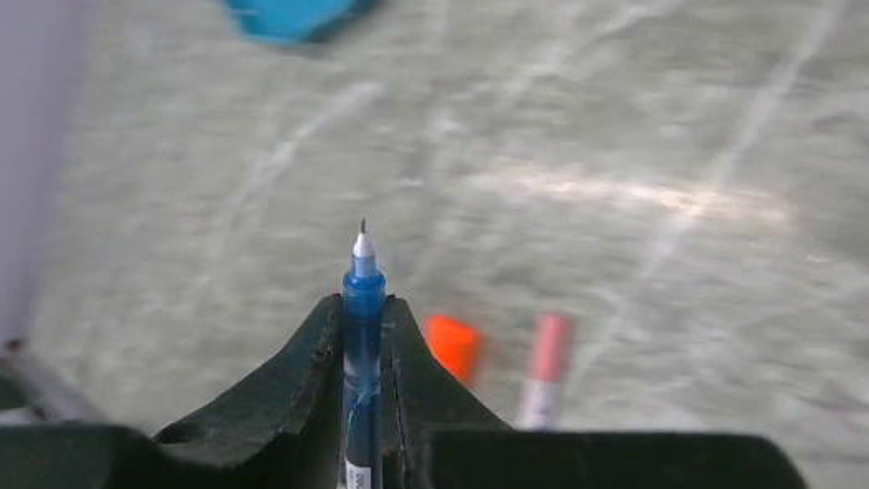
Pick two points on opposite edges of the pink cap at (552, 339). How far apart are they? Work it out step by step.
Actual size ≈ 3.1 cm
Edges: (546, 382), (556, 316)
Apparent size = √((556 - 546)² + (382 - 316)²) = 67 px
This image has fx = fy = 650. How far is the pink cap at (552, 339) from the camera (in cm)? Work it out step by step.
Depth = focal length × actual size / apparent size = 650 × 3.1 / 67 = 30.1 cm
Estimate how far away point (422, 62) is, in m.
0.383
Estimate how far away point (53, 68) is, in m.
0.729
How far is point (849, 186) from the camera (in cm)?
23.8
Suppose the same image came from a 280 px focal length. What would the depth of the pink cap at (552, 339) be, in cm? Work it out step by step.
Depth = focal length × actual size / apparent size = 280 × 3.1 / 67 = 13.0 cm
